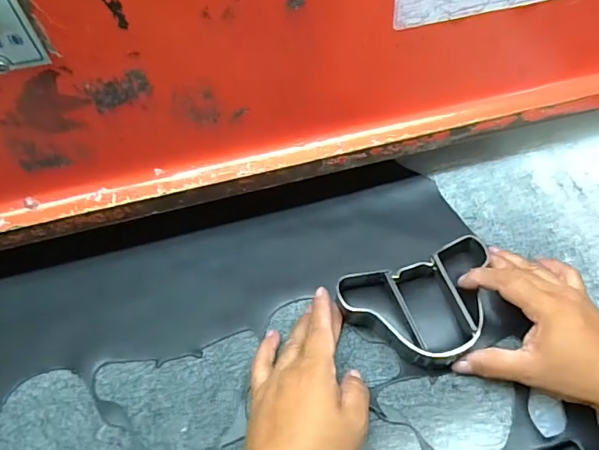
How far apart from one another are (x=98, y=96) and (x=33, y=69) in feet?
0.142

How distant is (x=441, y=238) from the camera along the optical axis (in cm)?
46.5

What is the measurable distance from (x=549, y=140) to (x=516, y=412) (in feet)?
1.028

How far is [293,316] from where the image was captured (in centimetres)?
43.1

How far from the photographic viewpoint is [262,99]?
0.402 m

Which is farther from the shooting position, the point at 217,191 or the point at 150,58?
the point at 217,191

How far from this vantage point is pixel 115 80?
35.9cm

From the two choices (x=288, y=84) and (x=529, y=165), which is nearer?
(x=288, y=84)

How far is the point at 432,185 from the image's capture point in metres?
0.503

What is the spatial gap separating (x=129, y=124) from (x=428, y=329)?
29.4 centimetres

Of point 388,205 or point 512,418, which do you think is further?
point 388,205

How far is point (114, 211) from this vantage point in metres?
0.432

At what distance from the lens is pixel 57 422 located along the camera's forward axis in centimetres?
39.5

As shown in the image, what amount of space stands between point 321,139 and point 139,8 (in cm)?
18.7

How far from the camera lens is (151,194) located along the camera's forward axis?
0.431 meters

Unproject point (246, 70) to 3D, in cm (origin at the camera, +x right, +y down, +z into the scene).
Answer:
(-4.0, -11.9, 37.7)

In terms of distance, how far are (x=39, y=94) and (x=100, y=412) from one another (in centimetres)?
24.5

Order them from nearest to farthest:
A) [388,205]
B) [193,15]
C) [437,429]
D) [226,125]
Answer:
[193,15] < [437,429] < [226,125] < [388,205]

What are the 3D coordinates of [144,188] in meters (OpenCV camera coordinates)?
(-0.134, -0.032, 0.430)

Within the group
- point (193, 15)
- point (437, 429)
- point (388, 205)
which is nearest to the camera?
point (193, 15)

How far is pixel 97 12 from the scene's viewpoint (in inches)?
12.43

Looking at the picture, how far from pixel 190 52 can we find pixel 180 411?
0.903 ft

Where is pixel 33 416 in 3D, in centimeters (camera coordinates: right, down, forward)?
(-20.9, 15.1, 39.8)
